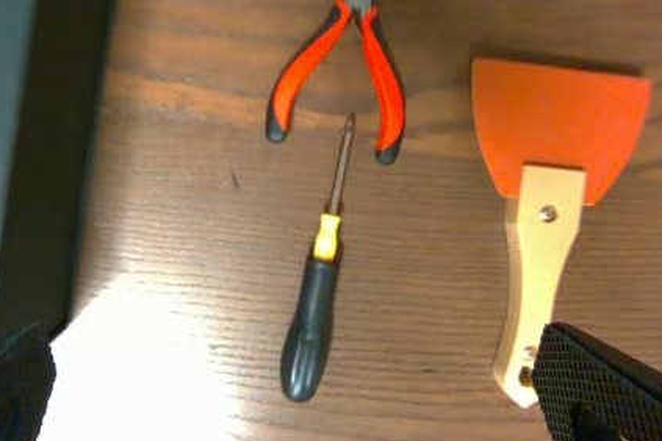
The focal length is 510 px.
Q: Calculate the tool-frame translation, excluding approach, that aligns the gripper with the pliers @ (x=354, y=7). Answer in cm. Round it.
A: You'd move 3 centimetres right and 4 centimetres up.
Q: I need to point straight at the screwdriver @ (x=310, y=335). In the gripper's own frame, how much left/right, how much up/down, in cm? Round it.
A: 1 centimetre right; 11 centimetres down.
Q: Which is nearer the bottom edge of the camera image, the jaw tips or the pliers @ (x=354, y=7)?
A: The jaw tips are closer to the bottom edge than the pliers @ (x=354, y=7).
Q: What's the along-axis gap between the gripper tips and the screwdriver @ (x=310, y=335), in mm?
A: About 132 millimetres.
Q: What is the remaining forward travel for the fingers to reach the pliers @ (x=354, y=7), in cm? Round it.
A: About 21 centimetres.
